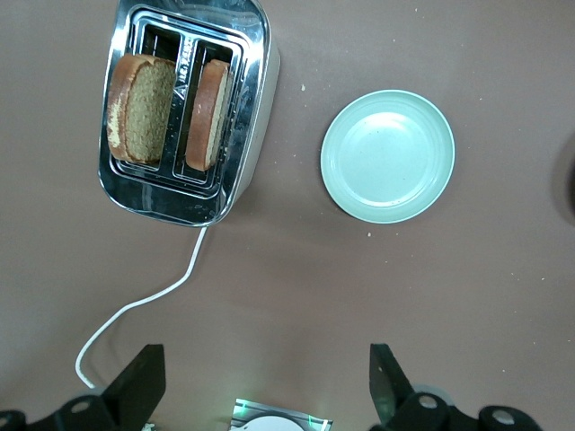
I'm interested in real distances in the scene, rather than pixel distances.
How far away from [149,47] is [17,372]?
692mm

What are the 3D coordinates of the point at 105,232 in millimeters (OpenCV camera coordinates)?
(-313, 22, 585)

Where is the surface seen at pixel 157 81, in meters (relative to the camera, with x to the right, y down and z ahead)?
(-0.134, -0.139, 0.348)

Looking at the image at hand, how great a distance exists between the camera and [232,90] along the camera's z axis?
0.343 m

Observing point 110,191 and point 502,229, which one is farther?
point 502,229

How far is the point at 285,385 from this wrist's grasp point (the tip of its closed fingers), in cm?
56.7

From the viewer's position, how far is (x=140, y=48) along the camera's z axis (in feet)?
1.110

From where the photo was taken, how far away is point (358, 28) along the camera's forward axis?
490mm

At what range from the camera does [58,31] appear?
498mm

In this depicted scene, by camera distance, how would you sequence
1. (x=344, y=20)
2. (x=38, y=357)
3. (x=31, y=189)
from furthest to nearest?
(x=38, y=357) → (x=31, y=189) → (x=344, y=20)

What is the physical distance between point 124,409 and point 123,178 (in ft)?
0.993

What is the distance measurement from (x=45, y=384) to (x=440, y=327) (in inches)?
30.18

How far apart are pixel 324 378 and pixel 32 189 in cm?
61.0

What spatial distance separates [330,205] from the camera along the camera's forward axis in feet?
1.849

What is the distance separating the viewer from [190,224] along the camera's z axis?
38.9 centimetres

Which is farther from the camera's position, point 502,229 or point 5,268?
point 5,268

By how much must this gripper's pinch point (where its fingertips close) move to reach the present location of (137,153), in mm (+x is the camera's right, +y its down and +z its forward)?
(-144, -129, 185)

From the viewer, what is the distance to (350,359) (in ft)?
2.128

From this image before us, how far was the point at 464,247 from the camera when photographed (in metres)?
0.581

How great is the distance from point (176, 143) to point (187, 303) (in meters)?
0.354

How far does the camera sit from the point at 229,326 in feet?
2.075

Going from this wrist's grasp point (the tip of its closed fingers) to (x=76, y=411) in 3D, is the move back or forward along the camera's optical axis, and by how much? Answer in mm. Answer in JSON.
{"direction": "back", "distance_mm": 64}

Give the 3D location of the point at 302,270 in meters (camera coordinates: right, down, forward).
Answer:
(0.020, 0.088, 0.598)

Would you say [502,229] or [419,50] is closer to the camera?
[419,50]

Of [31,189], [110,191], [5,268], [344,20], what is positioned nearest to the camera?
[110,191]

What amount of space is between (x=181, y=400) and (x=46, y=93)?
0.593 m

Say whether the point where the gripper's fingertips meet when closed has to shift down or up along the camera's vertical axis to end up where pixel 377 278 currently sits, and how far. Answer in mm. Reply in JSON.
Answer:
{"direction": "down", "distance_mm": 40}
